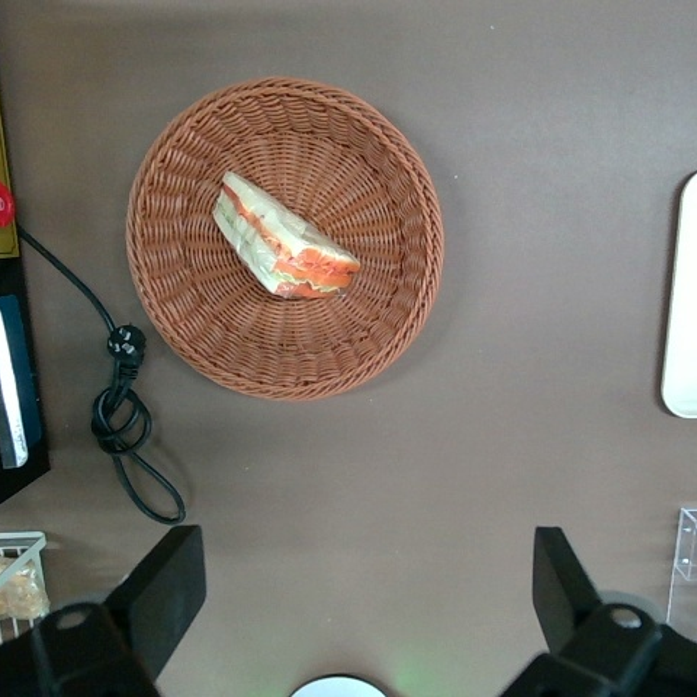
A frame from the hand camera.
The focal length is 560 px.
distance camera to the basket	54.2 cm
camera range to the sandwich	45.5 cm
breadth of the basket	29.1 cm
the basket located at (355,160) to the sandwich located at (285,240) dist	13.7 cm
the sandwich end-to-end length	14.0 cm
